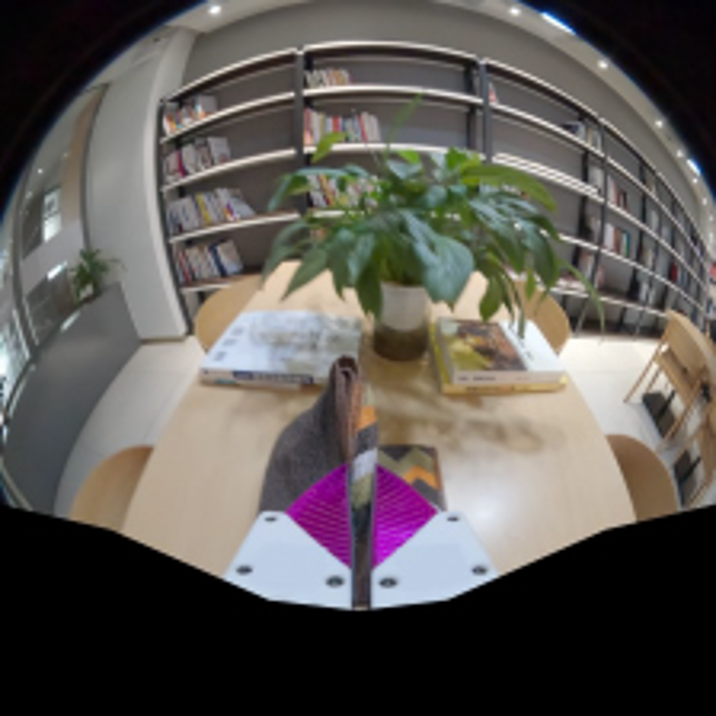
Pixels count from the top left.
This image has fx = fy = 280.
Can you see whether the spot at pixel (263, 135) or the spot at pixel (564, 231) is farther from the camera?
(A) the spot at pixel (564, 231) (B) the spot at pixel (263, 135)
(A) the spot at pixel (564, 231)
I want to know how far the spot at pixel (222, 420) is from the camera.
(A) 0.575 m (B) 0.228 m (C) 0.362 m
(C) 0.362 m
What is the direct line distance between the spot at pixel (442, 174) and the spot at pixel (350, 343)?
(A) 0.306 m (B) 0.573 m
(A) 0.306 m
Between the spot at pixel (350, 343) and the spot at pixel (442, 174), which is further from where the shot was taken?
(A) the spot at pixel (350, 343) (B) the spot at pixel (442, 174)
(A) the spot at pixel (350, 343)
From the camera's point of view, which is nearer: the spot at pixel (206, 461) or the spot at pixel (423, 279)?
(A) the spot at pixel (206, 461) (B) the spot at pixel (423, 279)
(B) the spot at pixel (423, 279)
